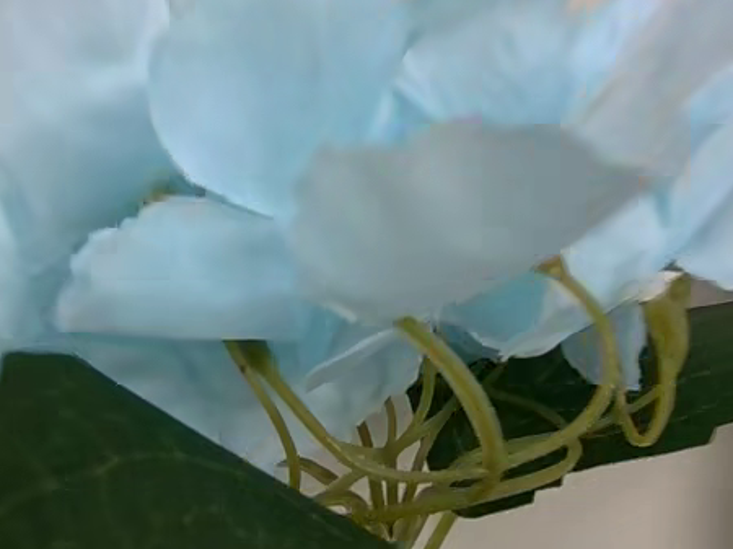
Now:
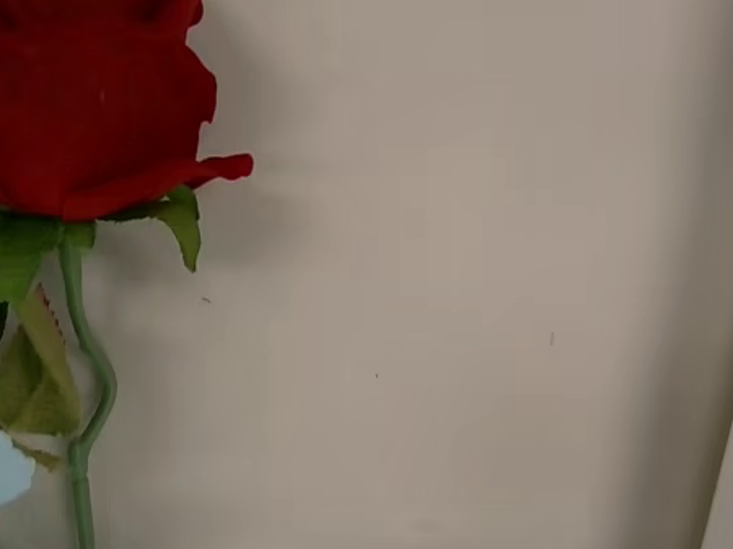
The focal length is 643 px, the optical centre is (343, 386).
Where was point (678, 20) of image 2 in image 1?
out of view
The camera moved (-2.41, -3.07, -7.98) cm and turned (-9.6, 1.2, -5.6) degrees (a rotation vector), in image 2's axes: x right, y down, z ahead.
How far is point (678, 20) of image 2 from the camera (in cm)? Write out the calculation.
Same point in image 1: out of view, so can't triangulate
Estimated depth ≈ 18.3 cm
